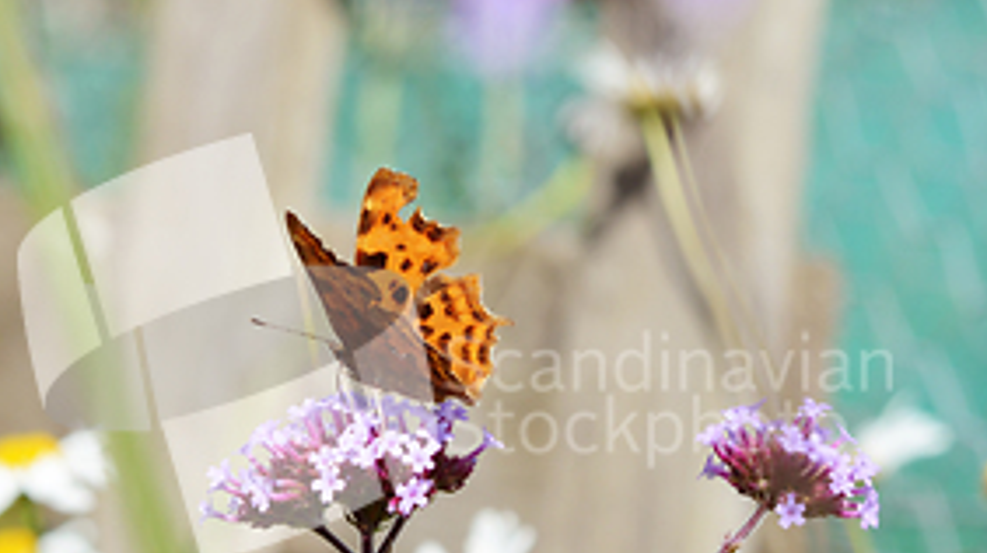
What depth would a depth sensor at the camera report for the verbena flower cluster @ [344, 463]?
24.5 centimeters
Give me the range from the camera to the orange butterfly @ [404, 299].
26.3 centimeters
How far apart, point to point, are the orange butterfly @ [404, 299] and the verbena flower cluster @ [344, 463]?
3.1 centimeters
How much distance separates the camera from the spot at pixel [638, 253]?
61.6 centimeters
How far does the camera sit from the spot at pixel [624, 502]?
60.4 centimeters
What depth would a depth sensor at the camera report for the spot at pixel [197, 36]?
68.7 centimeters
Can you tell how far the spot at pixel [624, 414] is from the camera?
61.8 centimeters
